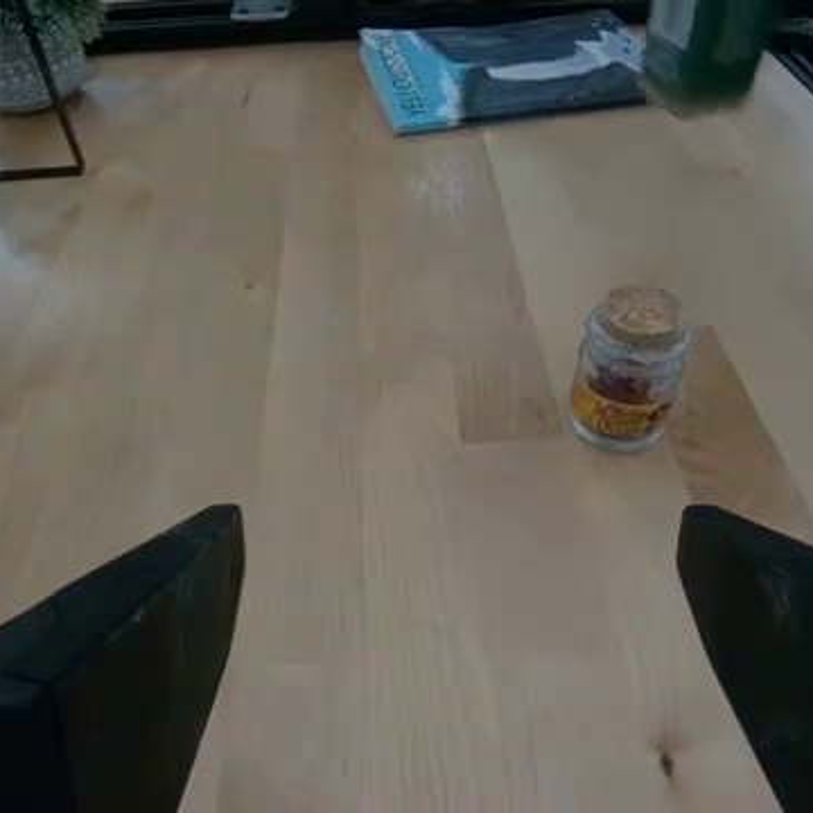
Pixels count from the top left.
Which way, and how far, should the hand shift sideways to be centered on the small cork-topped spice jar at column 635, row 330? Answer in a sentence.
Answer:
Compared with the fingertips, the small cork-topped spice jar at column 635, row 330 sits off to the side by 7.5 cm to the right.
Which way, and how far, should the hand shift sideways to be centered on the green-lidded jar at column 705, row 32? Answer in a sentence.
Answer:
Compared with the fingertips, the green-lidded jar at column 705, row 32 sits off to the side by 13.2 cm to the right.
Forward distance along the gripper's pointing direction, fingertips to the small cork-topped spice jar at column 635, row 330? Answer in a sentence.
Answer:
Depth-wise, along the approach, the small cork-topped spice jar at column 635, row 330 lies in front of the fingers by 16.3 cm.
How far ahead, along the approach direction, is the green-lidded jar at column 705, row 32 from the gripper fingers? Answer in a sentence.
Answer:
The forward offset of the green-lidded jar at column 705, row 32 from the gripper's fingertips along the gripper's axis is 28.2 cm.
